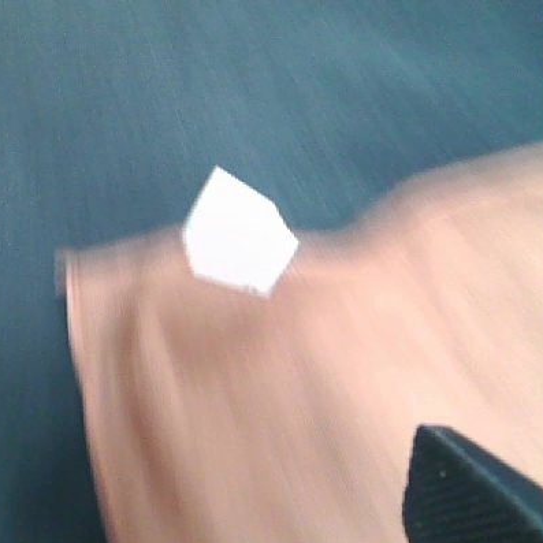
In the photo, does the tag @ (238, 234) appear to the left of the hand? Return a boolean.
false
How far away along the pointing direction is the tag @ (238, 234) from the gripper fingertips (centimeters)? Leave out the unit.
15.8
